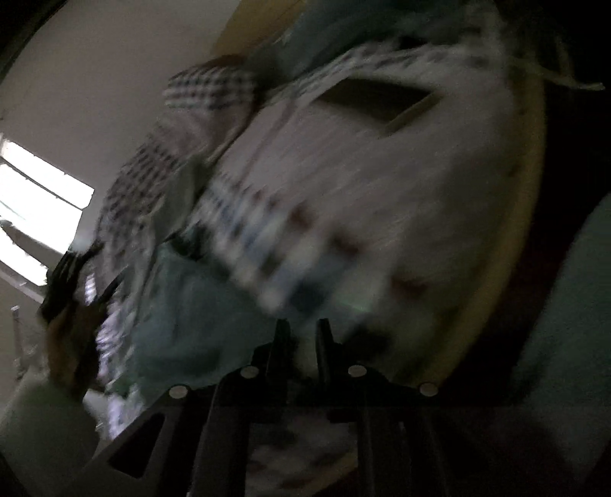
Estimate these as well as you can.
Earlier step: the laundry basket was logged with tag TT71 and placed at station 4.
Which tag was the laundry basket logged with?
TT71
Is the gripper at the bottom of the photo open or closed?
The gripper is slightly open, with a gap between its two black fingers.
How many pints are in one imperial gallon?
8 pints
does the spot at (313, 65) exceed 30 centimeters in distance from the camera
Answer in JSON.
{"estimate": true}
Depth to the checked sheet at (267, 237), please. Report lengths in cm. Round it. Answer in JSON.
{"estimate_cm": 20}
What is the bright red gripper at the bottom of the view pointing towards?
The gripper is black, not red, and it points towards the pile of fabric.
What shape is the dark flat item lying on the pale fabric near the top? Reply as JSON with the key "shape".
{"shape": "rectangular"}
